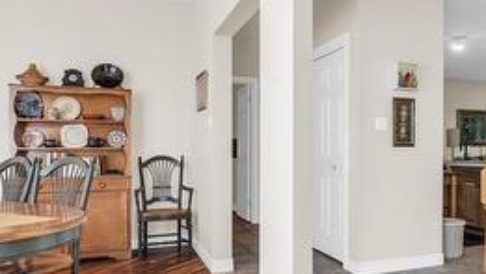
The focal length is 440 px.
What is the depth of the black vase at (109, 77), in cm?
428.9
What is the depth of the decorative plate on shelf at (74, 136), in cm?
429.1
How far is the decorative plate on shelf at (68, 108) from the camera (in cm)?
432.4
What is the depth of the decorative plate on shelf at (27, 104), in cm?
411.3
